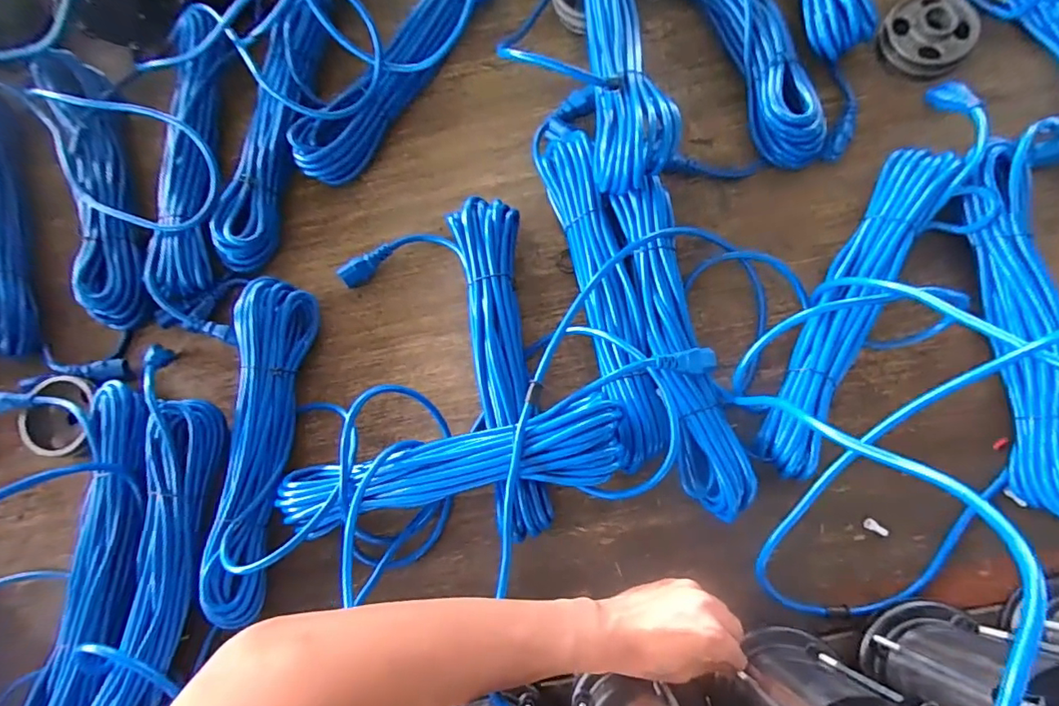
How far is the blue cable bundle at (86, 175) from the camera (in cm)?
59.9
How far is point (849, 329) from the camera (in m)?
0.471
